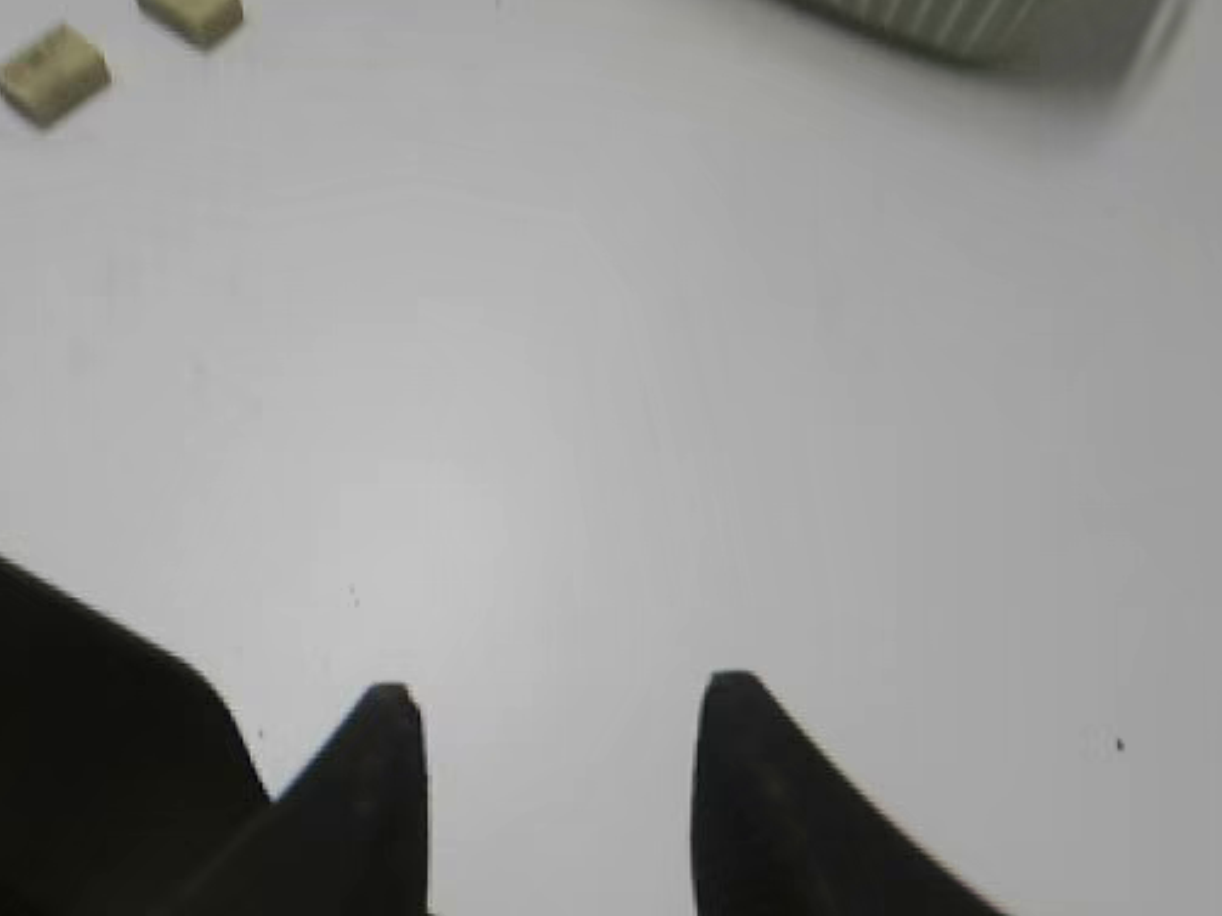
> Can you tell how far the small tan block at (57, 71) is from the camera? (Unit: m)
That's 0.398m.
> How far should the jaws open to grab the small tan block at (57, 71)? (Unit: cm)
Looks like 3.3cm.
